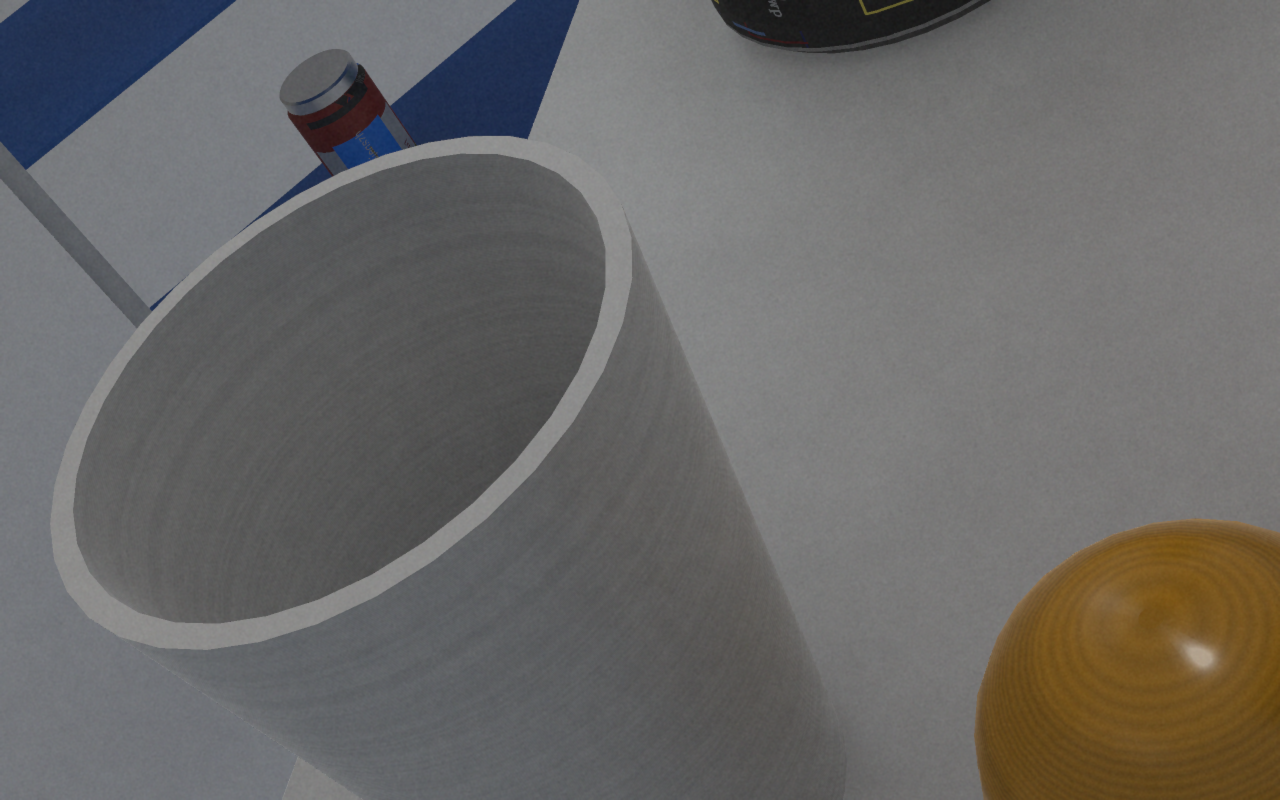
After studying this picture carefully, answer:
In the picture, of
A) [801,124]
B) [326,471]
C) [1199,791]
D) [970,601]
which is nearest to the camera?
[1199,791]

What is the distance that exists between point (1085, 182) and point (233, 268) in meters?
0.152

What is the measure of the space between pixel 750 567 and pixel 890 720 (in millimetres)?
50

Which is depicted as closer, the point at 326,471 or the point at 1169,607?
the point at 1169,607

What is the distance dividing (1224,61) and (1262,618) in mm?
156

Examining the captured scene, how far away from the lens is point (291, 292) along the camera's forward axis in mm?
220

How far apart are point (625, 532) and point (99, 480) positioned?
0.212 feet

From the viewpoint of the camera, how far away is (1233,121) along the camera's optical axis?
292 mm

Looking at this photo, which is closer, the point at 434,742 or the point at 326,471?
the point at 434,742

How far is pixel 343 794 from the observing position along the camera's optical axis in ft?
0.914

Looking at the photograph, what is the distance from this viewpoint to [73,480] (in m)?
0.197

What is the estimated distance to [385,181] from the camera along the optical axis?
0.699 ft

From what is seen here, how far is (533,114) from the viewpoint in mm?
1574

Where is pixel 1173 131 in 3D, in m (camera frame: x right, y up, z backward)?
(0.091, 0.046, -0.297)

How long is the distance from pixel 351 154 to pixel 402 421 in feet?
4.397

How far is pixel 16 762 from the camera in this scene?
1.765 meters

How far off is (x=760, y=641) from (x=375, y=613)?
60 mm

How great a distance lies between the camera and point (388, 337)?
227mm

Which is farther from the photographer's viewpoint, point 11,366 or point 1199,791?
point 11,366

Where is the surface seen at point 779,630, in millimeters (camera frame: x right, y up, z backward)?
(17, -29, -216)

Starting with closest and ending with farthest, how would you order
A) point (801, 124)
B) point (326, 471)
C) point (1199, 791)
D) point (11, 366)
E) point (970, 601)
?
point (1199, 791) → point (326, 471) → point (970, 601) → point (801, 124) → point (11, 366)

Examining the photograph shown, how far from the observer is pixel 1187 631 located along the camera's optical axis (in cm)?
17.5

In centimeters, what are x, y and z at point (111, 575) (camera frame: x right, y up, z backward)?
(-5.8, -1.9, -19.0)
